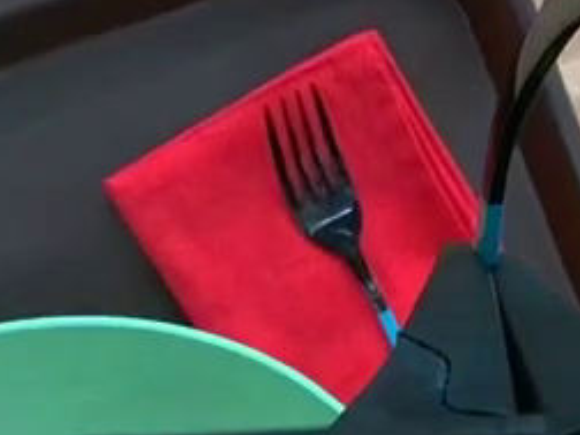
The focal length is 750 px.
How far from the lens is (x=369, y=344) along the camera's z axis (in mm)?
293

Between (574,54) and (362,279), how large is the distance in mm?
138

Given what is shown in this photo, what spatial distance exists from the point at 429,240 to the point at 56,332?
137mm

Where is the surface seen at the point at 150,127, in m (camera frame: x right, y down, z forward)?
(-0.048, -0.033, 0.280)

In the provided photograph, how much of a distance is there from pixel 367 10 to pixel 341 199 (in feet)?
0.248

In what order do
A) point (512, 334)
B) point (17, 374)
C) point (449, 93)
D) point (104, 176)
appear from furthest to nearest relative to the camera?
1. point (449, 93)
2. point (104, 176)
3. point (17, 374)
4. point (512, 334)

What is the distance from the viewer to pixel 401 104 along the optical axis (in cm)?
28.7

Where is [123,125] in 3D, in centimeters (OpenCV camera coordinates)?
(-5.7, -3.3, 27.8)

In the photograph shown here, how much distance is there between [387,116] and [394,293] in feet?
0.229

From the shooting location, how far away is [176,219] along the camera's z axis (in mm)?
278

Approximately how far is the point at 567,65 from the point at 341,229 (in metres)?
0.126

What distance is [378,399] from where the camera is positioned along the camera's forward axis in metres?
0.065

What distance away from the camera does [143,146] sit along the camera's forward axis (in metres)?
0.280

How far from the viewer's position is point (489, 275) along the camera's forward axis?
0.093 m

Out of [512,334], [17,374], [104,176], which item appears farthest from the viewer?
[104,176]

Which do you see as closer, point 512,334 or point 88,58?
point 512,334

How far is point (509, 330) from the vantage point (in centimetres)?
8.0

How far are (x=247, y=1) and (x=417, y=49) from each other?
7.0cm

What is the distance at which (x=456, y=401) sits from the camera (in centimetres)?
6.3

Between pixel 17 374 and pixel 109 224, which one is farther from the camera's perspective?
pixel 109 224

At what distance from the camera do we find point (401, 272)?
0.296 meters

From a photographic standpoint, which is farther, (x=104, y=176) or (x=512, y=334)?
(x=104, y=176)

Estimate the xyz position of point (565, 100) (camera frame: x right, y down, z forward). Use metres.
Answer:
(0.113, -0.048, 0.291)
